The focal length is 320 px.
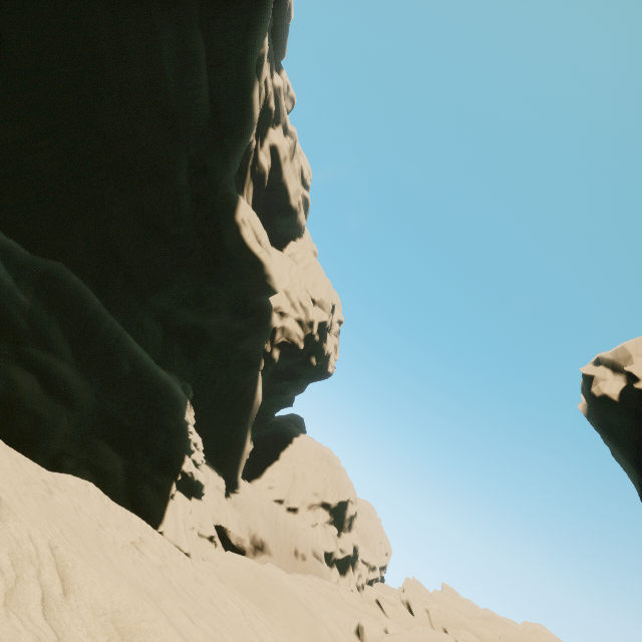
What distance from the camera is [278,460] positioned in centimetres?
4016

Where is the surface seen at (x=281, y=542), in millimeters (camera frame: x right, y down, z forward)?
(-3271, 18260, 26500)

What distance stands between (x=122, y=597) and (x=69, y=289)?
47.7ft

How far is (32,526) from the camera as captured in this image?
171cm

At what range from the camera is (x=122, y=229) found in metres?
17.2

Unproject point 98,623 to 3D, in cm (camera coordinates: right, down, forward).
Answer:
(-101, 137, 146)

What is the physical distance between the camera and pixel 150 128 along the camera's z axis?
52.0ft

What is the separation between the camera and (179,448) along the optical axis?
16766 mm

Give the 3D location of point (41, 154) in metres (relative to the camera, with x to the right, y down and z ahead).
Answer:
(-10.82, -6.43, 12.43)

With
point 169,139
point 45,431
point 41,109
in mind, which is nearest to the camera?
point 45,431

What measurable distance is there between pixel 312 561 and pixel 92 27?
127ft

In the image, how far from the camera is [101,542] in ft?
10.8

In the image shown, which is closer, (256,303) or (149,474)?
(149,474)

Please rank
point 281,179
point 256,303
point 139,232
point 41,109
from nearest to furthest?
point 41,109, point 139,232, point 256,303, point 281,179

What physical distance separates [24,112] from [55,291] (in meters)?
6.59

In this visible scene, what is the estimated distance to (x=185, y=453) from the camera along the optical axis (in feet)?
56.2

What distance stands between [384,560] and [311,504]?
35.0 metres

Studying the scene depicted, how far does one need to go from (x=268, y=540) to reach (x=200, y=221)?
22771mm

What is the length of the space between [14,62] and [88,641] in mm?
17494

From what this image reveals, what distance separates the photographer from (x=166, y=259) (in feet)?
63.9

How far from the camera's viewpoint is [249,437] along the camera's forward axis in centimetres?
3238
